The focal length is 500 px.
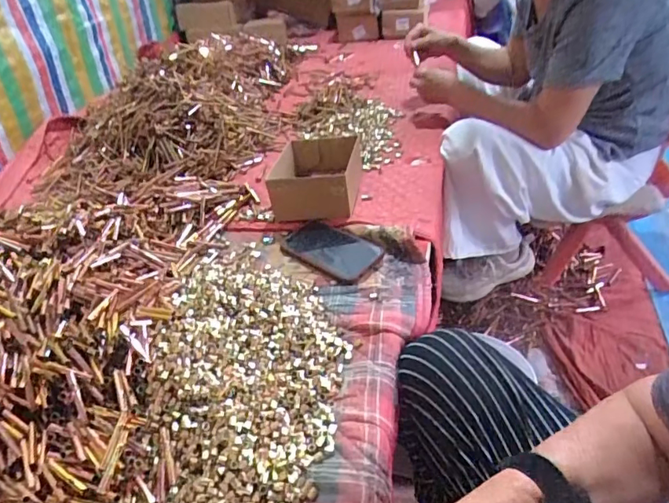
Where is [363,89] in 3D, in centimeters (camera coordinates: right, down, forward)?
(7.5, -42.3, 130.0)

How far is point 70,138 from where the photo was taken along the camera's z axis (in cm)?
118.9

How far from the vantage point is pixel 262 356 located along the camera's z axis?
22.49 inches

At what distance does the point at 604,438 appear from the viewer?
1.138 feet

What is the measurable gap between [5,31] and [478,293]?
119.4cm

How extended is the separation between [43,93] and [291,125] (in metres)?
0.59

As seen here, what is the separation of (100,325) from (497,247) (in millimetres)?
817

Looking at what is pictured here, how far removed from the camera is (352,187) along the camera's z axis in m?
0.86

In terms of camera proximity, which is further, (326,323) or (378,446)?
(326,323)

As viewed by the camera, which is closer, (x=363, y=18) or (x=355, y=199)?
(x=355, y=199)

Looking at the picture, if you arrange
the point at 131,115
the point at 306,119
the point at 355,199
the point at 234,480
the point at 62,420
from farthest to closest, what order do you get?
1. the point at 306,119
2. the point at 131,115
3. the point at 355,199
4. the point at 62,420
5. the point at 234,480

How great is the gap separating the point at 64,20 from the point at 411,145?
87.7 cm

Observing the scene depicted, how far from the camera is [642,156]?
1008 mm

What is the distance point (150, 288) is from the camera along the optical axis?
636mm

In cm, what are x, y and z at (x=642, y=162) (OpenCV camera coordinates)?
(62.7, -18.1, 101.5)

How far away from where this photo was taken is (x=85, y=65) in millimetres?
1271

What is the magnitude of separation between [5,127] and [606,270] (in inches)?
57.86

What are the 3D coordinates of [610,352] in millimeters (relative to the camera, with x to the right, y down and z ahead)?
(594, 217, 1073)

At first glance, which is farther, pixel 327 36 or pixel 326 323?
pixel 327 36

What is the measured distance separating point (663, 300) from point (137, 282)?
1.18 meters

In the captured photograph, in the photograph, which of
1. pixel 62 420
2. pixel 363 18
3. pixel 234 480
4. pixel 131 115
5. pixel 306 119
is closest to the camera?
pixel 234 480

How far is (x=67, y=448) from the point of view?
48.7 centimetres

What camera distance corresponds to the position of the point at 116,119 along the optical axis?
3.242 ft
